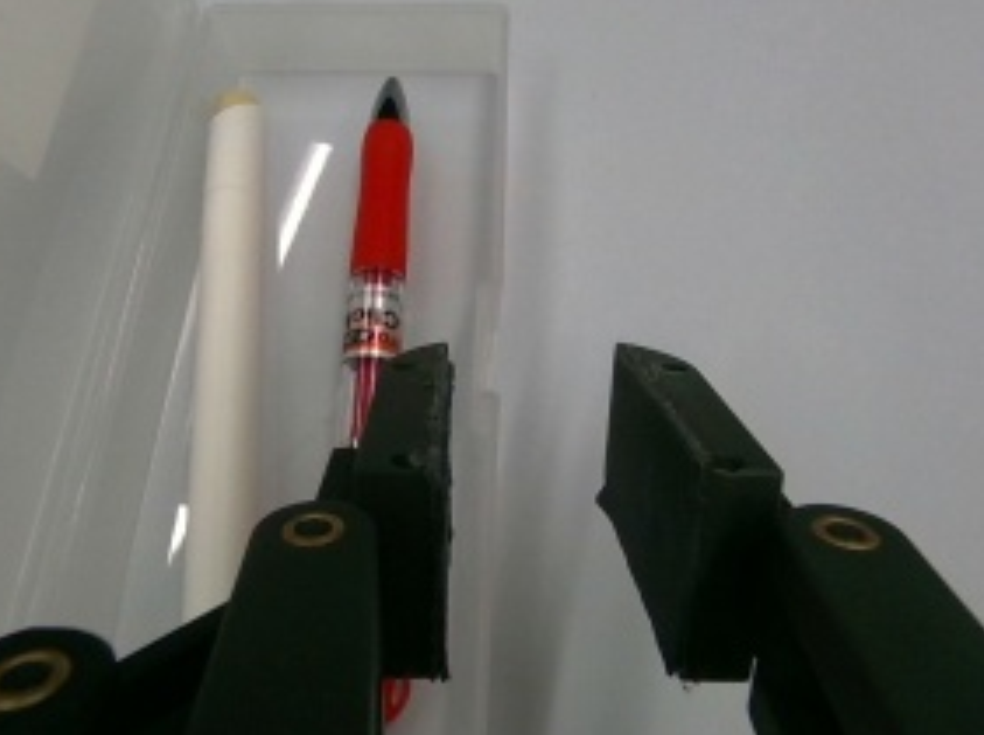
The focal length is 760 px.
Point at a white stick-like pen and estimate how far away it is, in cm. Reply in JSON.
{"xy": [225, 369], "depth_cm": 15.1}
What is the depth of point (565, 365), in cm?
15.8
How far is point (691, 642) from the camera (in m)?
0.079
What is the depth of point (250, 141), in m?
0.172
